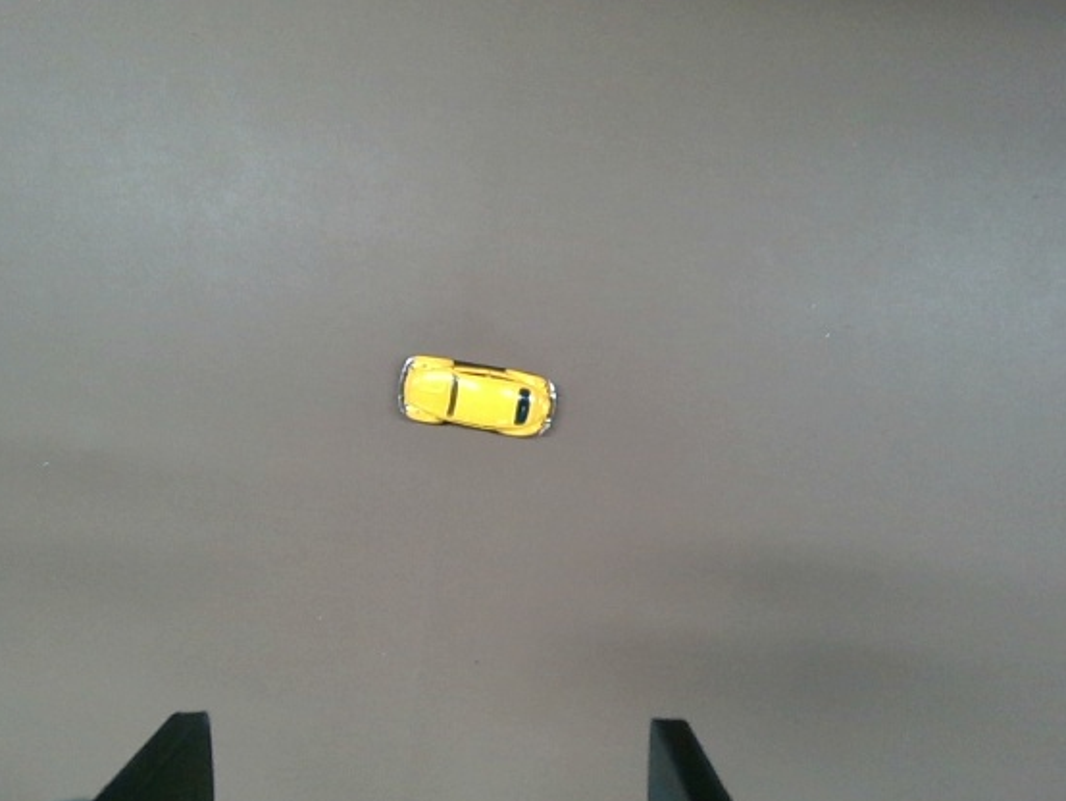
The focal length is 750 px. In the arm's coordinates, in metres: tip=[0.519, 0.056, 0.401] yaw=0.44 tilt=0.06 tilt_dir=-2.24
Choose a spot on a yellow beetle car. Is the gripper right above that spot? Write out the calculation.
Yellow beetle car: pixel (445, 391)
Spot straight below the gripper: (494, 465)
Offset right in the image ≈ -0.034 m
Offset up in the image ≈ 0.058 m
Image right, in the arm's axes = (cos(yaw), sin(yaw)) = (cos(0.44), sin(0.44)) = (0.905, 0.426)
Image up, in the arm's axes = (-sin(yaw), cos(yaw)) = (-0.426, 0.905)
Move = offset right × image right + offset up × image up = -0.034 × (0.905, 0.426) + 0.058 × (-0.426, 0.905) = (-0.055, 0.038) m
Target = tip + move = (0.519, 0.056) + (-0.055, 0.038) = (0.464, 0.094) m
Length of the move = √((-0.055)² + 0.038²) = 0.067 m
Lined up (within 0.02 m)? 0.067 ≥ 0.02, so no
